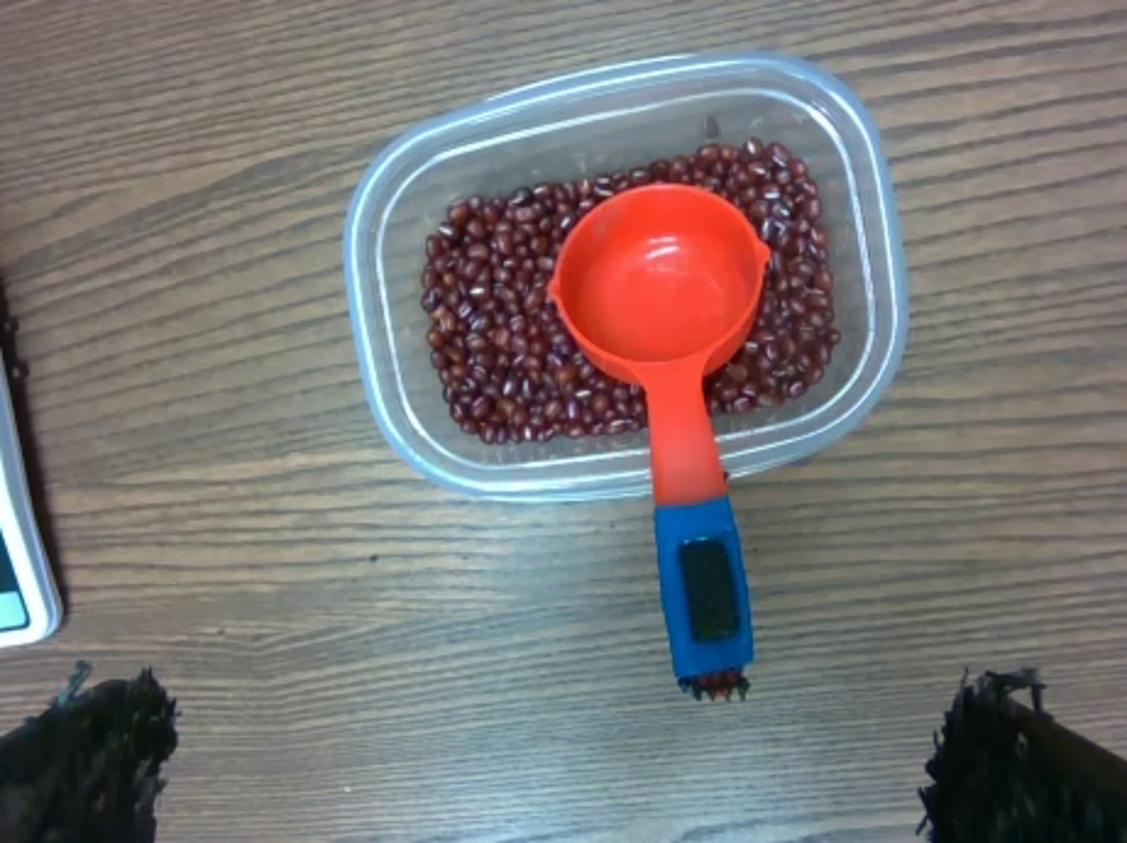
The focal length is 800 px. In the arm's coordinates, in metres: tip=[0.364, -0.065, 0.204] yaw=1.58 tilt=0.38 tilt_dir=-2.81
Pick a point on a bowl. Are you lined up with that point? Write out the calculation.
Bowl: pixel (597, 120)
Where the gripper would land: (632, 484)
Error right in the picture ≈ -0.009 m
Error up in the picture ≈ 0.116 m
Picture right, in the arm's axes = (cos(yaw), sin(yaw)) = (cos(1.58), sin(1.58)) = (-0.009, 1.000)
Picture up, in the arm's axes = (-sin(yaw), cos(yaw)) = (-1.000, -0.009)
Move = error right × picture right + error up × picture up = -0.009 × (-0.009, 1.000) + 0.116 × (-1.000, -0.009) = (-0.116, -0.010) m
New position = tip + move = (0.364, -0.065) + (-0.116, -0.010) = (0.248, -0.075) m
Distance to move = √((-0.116)² + (-0.010)²) = 0.116 m
Lined up (within 0.02 m)? 0.116 ≥ 0.02, so no
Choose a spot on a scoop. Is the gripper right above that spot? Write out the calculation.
Scoop: pixel (661, 265)
Where the gripper would land: (632, 484)
Error right in the picture ≈ 0.010 m
Error up in the picture ≈ 0.079 m
Picture right, in the arm's axes = (cos(yaw), sin(yaw)) = (cos(1.58), sin(1.58)) = (-0.009, 1.000)
Picture up, in the arm's axes = (-sin(yaw), cos(yaw)) = (-1.000, -0.009)
Move = error right × picture right + error up × picture up = 0.010 × (-0.009, 1.000) + 0.079 × (-1.000, -0.009) = (-0.079, 0.009) m
New position = tip + move = (0.364, -0.065) + (-0.079, 0.009) = (0.285, -0.056) m
Distance to move = √((-0.079)² + 0.009²) = 0.080 m
Lined up (within 0.02 m)? 0.080 ≥ 0.02, so no
